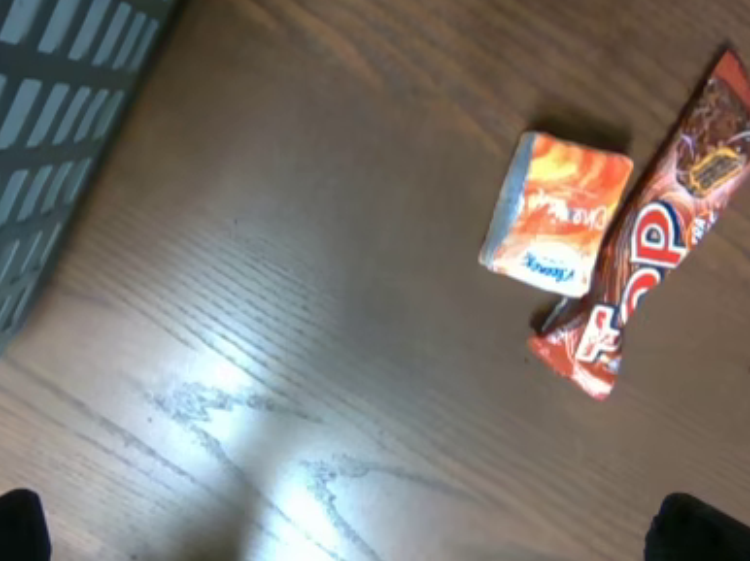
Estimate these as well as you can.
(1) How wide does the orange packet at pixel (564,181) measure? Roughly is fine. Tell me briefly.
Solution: Maybe 2 inches.
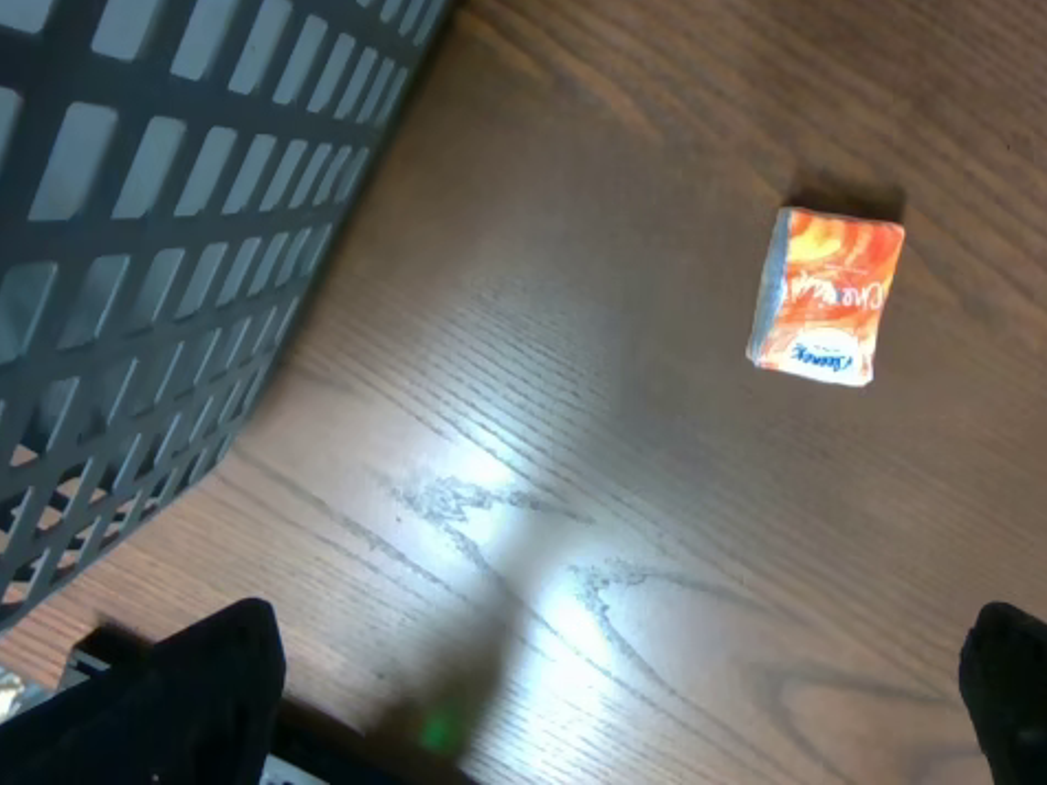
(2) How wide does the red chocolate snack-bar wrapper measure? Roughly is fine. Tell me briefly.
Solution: Maybe 2 inches.
